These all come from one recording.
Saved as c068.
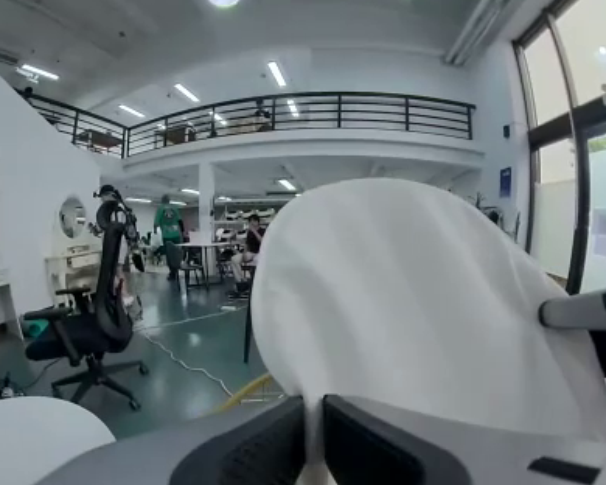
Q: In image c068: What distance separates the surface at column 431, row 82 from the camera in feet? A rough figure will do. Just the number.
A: 13
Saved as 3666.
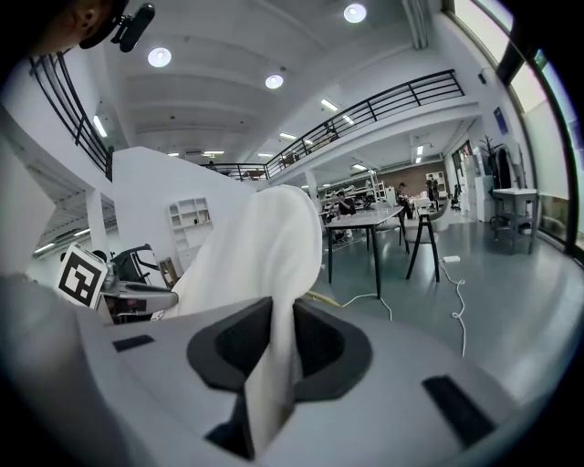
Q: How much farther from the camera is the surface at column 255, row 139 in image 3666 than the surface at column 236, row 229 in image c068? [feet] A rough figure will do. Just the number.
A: 4
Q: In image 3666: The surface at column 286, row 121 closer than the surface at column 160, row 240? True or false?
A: False
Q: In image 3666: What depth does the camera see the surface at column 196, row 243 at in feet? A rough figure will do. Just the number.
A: 10
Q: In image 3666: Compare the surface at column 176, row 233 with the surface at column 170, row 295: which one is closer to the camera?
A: surface at column 170, row 295
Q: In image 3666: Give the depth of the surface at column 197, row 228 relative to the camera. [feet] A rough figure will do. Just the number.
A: 10
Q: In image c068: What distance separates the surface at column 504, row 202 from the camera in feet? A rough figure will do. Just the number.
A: 10
